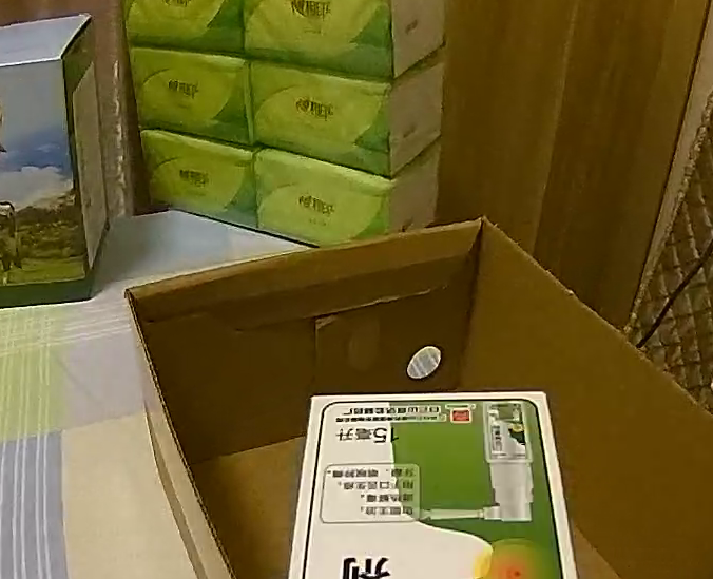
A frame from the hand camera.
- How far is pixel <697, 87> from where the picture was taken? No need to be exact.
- Around 0.88 meters.
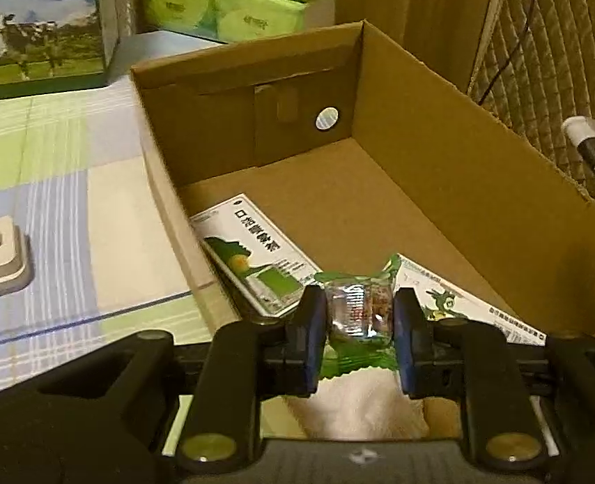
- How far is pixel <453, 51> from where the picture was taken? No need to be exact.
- Around 0.93 meters.
